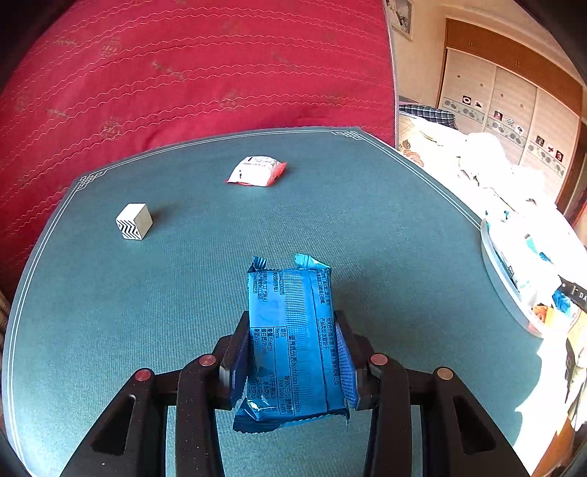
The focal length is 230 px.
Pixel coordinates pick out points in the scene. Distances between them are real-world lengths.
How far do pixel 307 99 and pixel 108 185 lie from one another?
1.827 feet

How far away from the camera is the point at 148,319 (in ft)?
0.517

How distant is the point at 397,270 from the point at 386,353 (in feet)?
0.303

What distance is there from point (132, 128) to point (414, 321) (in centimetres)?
66.2

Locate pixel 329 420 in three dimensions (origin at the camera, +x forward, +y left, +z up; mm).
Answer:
(122, -23, -107)

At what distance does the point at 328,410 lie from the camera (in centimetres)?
8.2

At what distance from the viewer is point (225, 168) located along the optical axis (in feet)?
1.101

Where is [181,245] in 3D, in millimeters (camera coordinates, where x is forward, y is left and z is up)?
(216, 119, 14)

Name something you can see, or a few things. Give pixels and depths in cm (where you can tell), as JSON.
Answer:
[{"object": "small white block", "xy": [134, 221], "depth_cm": 19.8}, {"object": "blue cracker pack", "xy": [290, 341], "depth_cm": 10.0}, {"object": "white basin", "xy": [493, 257]}, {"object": "green table", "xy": [367, 220], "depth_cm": 26.8}, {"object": "red-and-white packet", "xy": [256, 171], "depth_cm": 28.4}]

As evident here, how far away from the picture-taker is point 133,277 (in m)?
0.183

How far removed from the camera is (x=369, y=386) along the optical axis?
0.232 ft

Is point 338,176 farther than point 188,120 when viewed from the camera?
No

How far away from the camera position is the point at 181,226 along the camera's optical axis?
9.34 inches

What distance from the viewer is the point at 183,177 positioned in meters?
0.313

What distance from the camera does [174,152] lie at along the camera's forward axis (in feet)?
1.276

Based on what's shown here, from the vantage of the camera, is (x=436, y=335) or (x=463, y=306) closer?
(x=436, y=335)

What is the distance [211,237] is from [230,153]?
0.776ft

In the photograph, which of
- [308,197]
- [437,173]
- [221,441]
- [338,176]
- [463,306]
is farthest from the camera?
[437,173]
